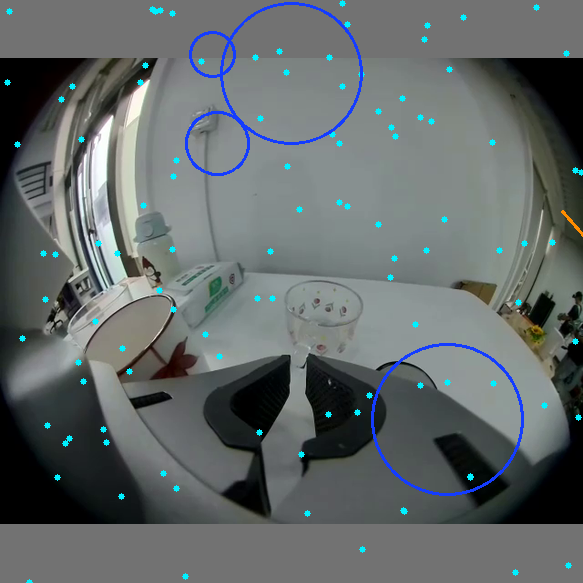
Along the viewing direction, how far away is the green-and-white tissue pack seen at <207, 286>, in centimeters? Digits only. 18.9
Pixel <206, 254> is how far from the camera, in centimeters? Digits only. 44.4
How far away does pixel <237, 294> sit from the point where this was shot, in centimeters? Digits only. 26.0
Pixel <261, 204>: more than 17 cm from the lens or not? Yep
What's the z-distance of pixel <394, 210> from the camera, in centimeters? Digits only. 33.9
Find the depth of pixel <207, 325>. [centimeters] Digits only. 18.4
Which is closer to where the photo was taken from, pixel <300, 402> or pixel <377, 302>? pixel <300, 402>
